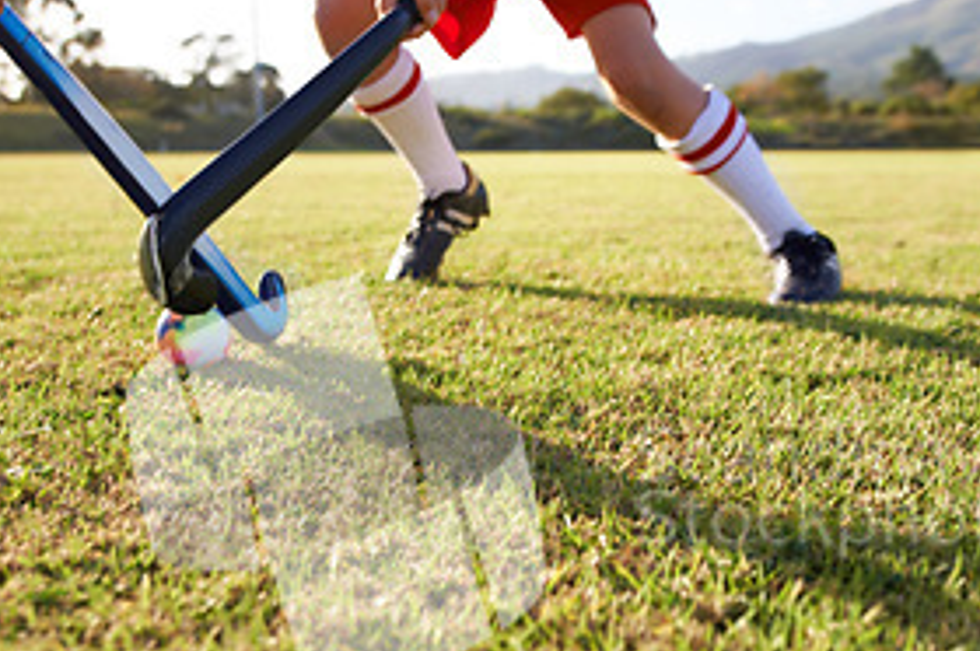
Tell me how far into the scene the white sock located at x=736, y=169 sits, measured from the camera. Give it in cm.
167.6 centimetres

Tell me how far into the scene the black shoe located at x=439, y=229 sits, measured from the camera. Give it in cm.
181.2 centimetres

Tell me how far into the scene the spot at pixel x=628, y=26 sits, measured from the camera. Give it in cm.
155.0 centimetres

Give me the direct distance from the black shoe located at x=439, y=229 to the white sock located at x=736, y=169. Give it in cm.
49.4 centimetres

